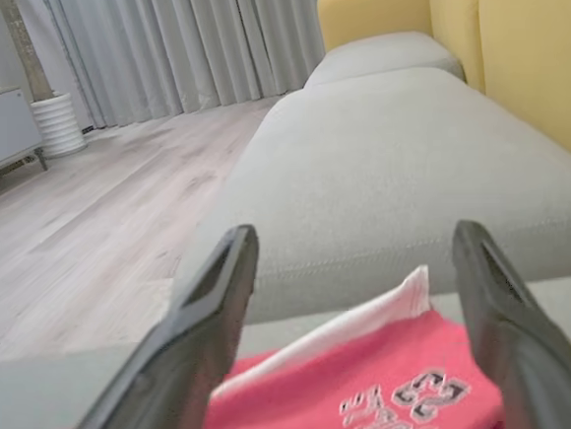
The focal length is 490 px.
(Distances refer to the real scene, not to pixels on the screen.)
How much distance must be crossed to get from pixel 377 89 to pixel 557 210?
0.73 metres

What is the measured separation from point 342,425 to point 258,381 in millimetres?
54

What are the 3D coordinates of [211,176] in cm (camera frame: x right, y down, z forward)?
(-31.0, -16.3, 211.9)

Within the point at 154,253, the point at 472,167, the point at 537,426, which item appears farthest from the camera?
the point at 154,253

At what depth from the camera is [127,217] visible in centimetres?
188.8

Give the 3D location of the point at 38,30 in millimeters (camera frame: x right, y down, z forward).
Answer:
(-1707, -1287, 3563)

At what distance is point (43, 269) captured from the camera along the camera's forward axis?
63.57 inches

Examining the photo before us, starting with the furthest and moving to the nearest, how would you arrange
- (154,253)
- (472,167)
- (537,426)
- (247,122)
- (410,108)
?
(247,122), (154,253), (410,108), (472,167), (537,426)

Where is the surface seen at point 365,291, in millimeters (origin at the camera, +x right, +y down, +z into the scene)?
(88, 85, 529)

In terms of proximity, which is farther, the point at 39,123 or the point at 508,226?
the point at 39,123

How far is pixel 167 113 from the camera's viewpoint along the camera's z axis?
3861mm

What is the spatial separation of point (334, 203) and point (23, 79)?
10.920 ft

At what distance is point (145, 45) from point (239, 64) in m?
0.70

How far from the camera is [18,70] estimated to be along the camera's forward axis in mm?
3335

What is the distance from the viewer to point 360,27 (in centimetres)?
259.7

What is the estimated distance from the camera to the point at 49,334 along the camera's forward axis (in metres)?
1.24

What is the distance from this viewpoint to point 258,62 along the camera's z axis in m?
3.58

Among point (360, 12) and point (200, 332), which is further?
point (360, 12)

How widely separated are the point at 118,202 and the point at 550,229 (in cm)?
185.4

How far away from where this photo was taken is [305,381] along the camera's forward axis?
28.0cm

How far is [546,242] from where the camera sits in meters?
0.49

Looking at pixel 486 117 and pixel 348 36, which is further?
pixel 348 36

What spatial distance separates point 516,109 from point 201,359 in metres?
1.14
